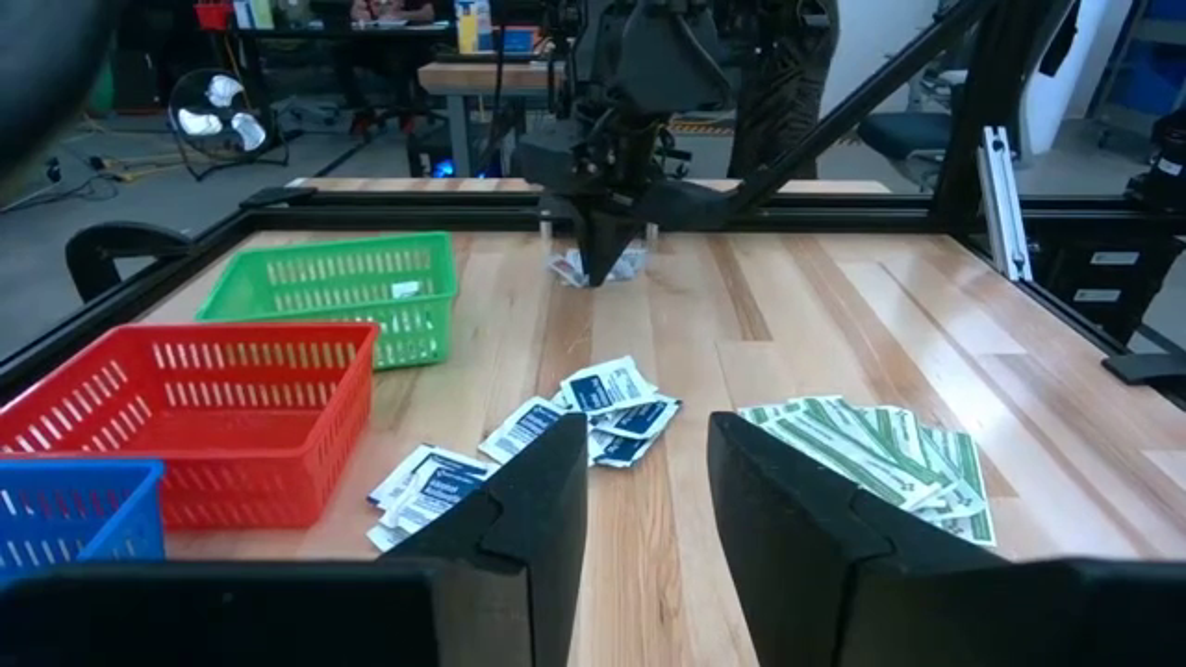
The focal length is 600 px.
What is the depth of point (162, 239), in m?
0.519
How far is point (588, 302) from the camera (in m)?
0.489
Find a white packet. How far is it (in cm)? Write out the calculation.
Pixel: (606, 388)
Opposite edges: (564, 398), (643, 378)
Apparent size = √((643 - 564)² + (398 - 378)²) = 81 px
True size ≈ 5.2 cm
Distance = focal length · true size / apparent size = 600 · 5.2 / 81 = 38.5 cm
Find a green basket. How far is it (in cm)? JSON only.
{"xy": [319, 280], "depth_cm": 45.5}
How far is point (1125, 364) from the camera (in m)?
0.399
